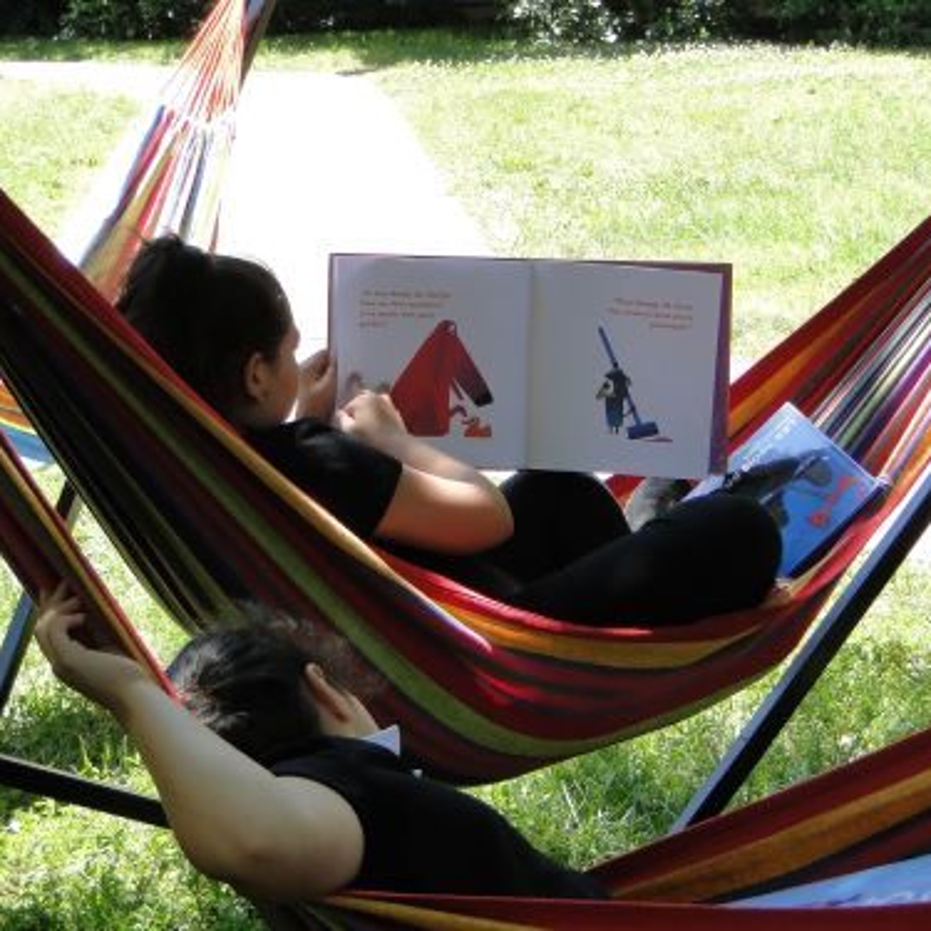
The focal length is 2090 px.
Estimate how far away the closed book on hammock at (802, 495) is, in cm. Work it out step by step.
Edges: (879, 477), (779, 578)
Actual size ≈ 16.3 cm
Size in the image = √((879 − 779)² + (578 − 477)²) = 142 px
Distance from the camera = focal length × actual size / size in the image = 2090 × 16.3 / 142 = 239.9 cm
